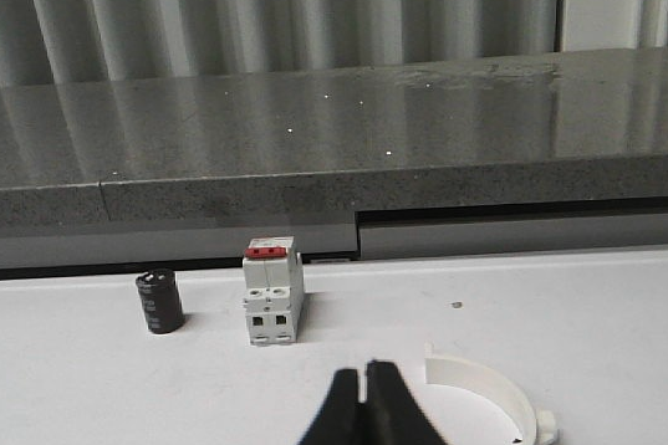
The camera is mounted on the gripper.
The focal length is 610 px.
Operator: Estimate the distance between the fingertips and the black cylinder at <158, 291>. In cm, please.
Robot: 40.7 centimetres
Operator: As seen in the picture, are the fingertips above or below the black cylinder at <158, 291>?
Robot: below
